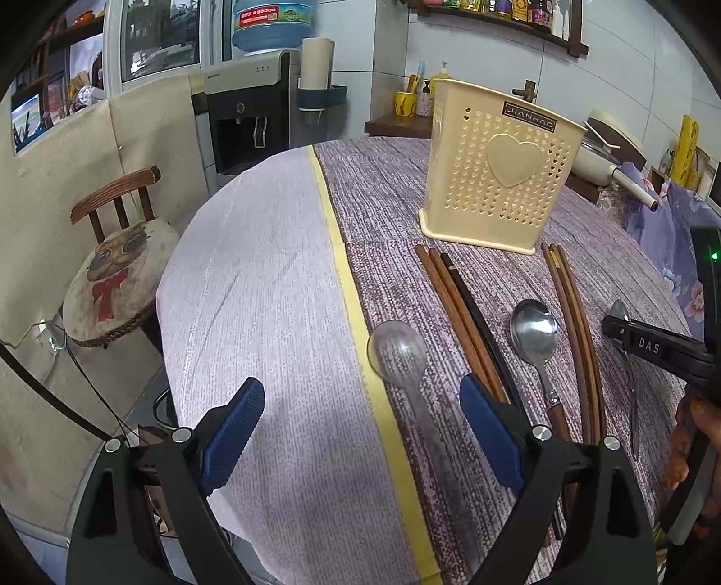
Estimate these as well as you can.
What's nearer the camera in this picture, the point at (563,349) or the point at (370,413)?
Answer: the point at (370,413)
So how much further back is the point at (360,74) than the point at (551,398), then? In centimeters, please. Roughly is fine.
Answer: 53 centimetres
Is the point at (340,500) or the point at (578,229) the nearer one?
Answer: the point at (340,500)
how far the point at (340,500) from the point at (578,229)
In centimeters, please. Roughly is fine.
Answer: 46 centimetres
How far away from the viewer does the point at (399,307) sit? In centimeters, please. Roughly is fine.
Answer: 19 centimetres
